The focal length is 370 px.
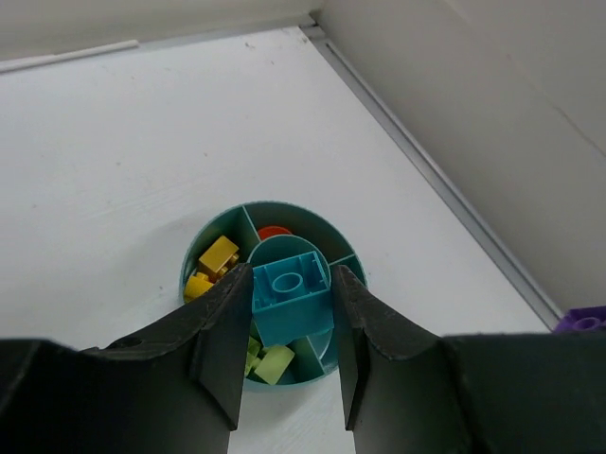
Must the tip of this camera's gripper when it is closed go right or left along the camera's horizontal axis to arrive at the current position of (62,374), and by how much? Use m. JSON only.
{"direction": "left", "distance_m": 0.020}

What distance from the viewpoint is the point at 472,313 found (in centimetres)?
45.0

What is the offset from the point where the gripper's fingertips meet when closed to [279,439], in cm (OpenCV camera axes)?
(-1.7, 16.4, 17.1)

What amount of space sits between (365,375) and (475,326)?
433mm

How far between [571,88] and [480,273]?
0.242 metres

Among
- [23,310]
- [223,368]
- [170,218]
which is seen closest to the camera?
[223,368]

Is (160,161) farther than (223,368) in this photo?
Yes

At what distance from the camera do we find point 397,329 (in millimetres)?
81

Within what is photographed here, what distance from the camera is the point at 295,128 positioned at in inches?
19.33

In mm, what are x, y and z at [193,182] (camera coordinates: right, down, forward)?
(-123, -55, 405)

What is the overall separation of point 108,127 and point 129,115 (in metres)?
0.027

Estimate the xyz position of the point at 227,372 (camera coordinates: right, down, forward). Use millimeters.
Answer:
(-21, 38, 101)

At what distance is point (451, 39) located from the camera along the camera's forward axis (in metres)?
0.499

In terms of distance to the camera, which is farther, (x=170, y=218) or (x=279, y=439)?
(x=170, y=218)

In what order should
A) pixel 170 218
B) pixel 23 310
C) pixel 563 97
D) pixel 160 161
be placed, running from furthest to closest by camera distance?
pixel 563 97, pixel 160 161, pixel 170 218, pixel 23 310

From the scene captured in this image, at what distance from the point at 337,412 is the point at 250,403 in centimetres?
8.4

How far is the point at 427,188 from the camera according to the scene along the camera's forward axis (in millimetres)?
522

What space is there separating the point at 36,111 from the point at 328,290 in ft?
1.315

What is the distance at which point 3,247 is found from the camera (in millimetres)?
316

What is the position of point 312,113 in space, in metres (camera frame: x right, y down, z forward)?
(0.010, -0.164, 0.513)

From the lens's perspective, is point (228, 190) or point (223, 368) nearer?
point (223, 368)

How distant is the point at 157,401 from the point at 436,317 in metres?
0.420

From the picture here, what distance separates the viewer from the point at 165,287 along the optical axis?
0.346 meters

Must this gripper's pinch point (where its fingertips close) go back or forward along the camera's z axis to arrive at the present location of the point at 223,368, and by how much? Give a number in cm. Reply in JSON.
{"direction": "back", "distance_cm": 5.3}

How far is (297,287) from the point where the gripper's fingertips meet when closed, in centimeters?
0.8

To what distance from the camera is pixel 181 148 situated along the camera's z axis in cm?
41.9

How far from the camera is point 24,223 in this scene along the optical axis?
0.330 m
